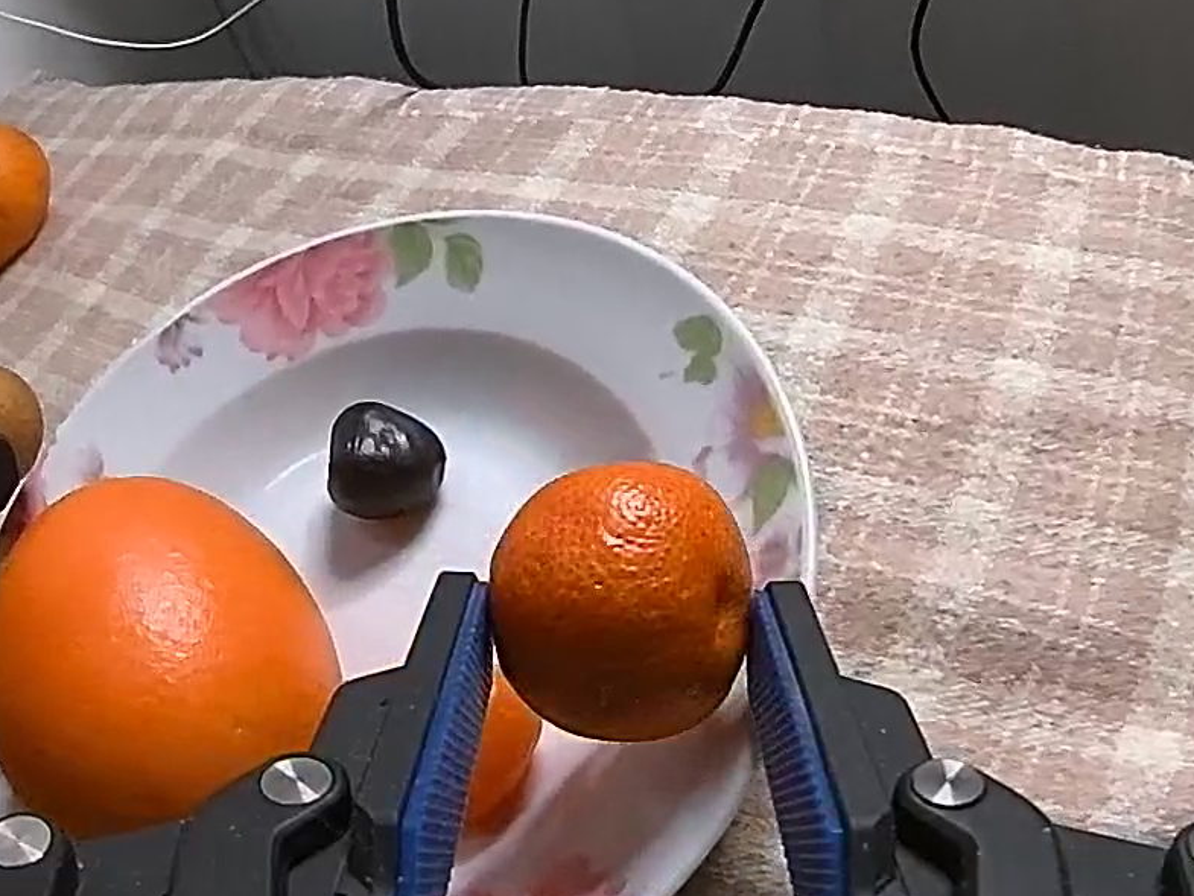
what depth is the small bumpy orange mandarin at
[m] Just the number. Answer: 0.108
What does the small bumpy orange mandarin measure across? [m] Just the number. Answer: 0.033
